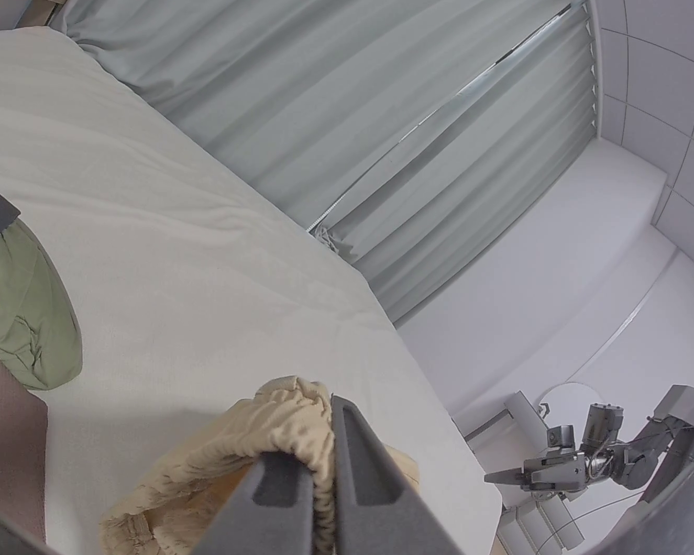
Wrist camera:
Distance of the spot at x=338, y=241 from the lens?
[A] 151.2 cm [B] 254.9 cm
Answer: [A] 151.2 cm
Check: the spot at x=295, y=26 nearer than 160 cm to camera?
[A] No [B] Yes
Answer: [B] Yes
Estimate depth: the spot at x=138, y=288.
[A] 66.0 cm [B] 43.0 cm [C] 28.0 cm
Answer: [C] 28.0 cm
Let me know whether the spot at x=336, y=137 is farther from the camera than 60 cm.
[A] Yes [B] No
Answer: [A] Yes
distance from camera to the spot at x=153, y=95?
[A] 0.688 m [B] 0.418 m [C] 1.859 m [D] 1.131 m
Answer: [A] 0.688 m
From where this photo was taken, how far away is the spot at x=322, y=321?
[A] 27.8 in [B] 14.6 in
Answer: [A] 27.8 in
